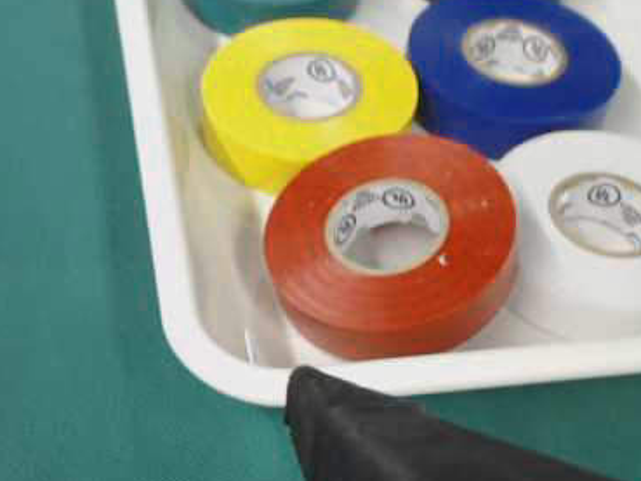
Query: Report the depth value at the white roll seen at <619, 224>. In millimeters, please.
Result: 370 millimeters, roughly.
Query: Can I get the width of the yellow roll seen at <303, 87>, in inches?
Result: 3.0 inches wide.
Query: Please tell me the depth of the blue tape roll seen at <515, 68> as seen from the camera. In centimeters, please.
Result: Roughly 40.7 centimeters.
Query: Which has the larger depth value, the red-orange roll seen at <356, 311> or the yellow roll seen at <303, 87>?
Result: I'd go with the yellow roll.
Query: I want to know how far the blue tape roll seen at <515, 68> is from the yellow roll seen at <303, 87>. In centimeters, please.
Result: Roughly 7.6 centimeters.
